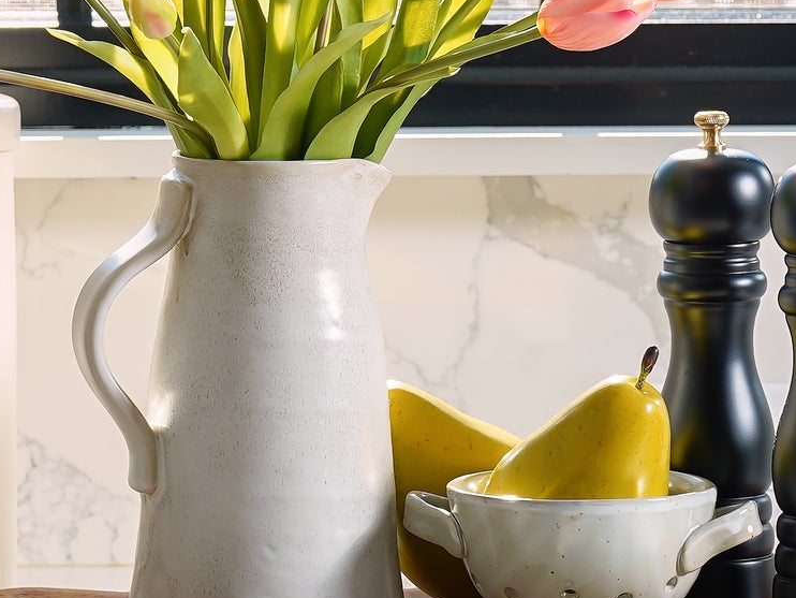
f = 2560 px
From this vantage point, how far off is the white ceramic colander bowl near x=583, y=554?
The depth is 114.6 cm.
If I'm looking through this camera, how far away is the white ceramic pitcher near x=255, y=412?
117.3 cm.
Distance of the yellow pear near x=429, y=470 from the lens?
About 125.8 cm.
